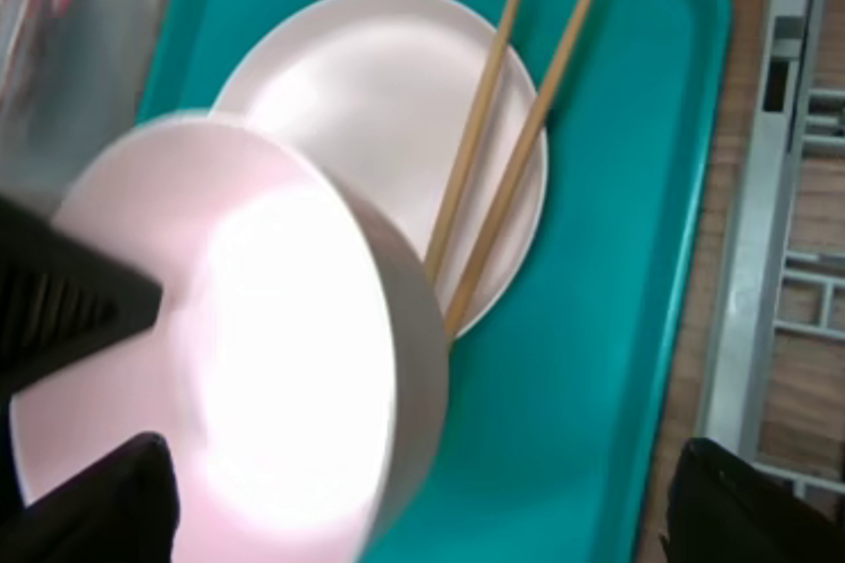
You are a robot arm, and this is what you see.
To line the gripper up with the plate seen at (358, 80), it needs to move 0.033 m to the left.
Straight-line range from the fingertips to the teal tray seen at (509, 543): 0.242 m.
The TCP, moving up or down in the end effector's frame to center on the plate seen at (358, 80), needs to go 0.026 m down.
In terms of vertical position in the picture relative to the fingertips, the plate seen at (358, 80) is further up.
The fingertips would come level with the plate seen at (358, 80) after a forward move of 0.294 m.
